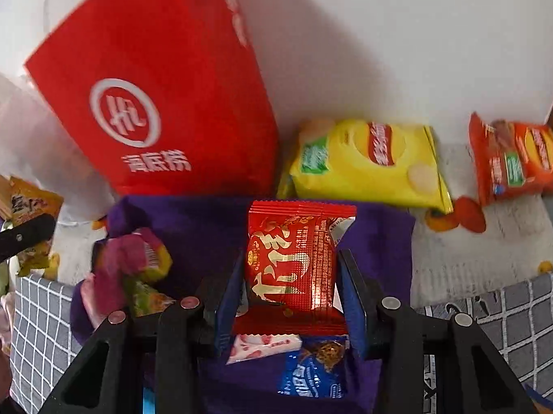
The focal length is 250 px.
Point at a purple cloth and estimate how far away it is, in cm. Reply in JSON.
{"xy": [203, 233], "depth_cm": 26.8}
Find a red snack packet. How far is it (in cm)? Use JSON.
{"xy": [293, 237], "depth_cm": 10.6}
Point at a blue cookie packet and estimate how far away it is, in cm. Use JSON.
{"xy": [313, 372], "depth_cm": 15.0}
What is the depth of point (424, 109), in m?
0.277
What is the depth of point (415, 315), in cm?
6.5
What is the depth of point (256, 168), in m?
0.235
